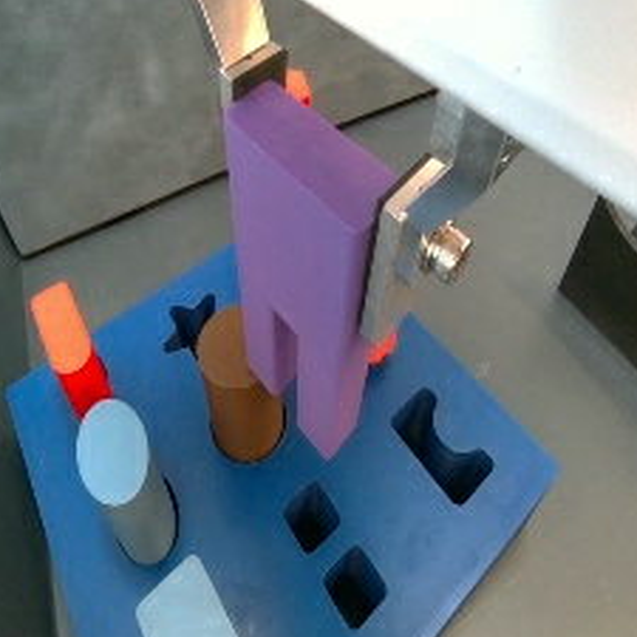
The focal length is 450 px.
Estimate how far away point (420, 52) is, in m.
0.08
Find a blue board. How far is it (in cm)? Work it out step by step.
Pixel: (335, 576)
Opposite edges: (75, 621), (463, 370)
Size in pixels = √((463 - 75)² + (621 - 370)²) = 462 px
Real size ≈ 22.8 cm
Distance from the camera = focal length × real size / size in pixels = 450 × 22.8 / 462 = 22.2 cm
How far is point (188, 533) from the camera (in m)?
0.22
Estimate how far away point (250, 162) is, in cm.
13.3
